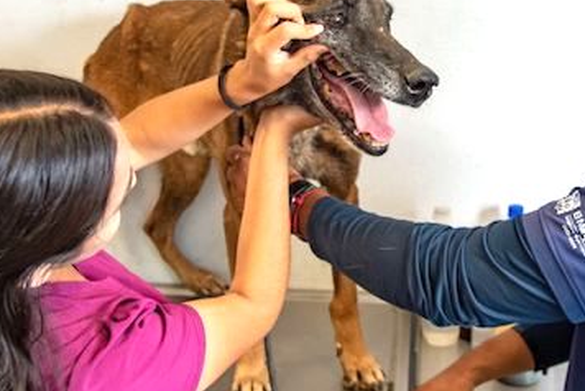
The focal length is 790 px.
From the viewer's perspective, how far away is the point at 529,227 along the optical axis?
1.10 metres

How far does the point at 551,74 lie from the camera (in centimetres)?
203

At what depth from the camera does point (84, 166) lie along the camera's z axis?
3.38 ft

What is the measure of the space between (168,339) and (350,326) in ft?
2.65

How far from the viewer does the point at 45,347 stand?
3.63 ft

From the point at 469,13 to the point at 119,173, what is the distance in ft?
4.05

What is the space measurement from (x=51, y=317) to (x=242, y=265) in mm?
282

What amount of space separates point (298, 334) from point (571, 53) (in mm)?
1030

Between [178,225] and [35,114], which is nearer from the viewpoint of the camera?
[35,114]

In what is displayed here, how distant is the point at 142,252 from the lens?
8.05 feet

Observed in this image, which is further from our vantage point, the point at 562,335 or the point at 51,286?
the point at 562,335

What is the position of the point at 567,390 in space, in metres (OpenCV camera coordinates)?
(0.49, 0.34, 1.39)

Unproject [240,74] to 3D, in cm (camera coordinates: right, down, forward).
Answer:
(-9, -20, 132)

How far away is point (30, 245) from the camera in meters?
1.03

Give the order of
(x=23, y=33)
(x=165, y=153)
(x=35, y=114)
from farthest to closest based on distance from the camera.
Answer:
(x=23, y=33), (x=165, y=153), (x=35, y=114)

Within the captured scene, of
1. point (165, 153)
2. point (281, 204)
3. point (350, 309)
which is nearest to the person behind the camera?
point (281, 204)

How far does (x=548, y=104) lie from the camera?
2.06 metres

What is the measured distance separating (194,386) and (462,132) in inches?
48.0

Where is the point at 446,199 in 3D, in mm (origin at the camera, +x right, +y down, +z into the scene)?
(434, 11, 2199)

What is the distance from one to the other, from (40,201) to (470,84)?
4.47ft

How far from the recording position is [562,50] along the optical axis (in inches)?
78.7

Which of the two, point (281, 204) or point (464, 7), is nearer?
point (281, 204)

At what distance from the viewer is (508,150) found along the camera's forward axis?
83.6 inches
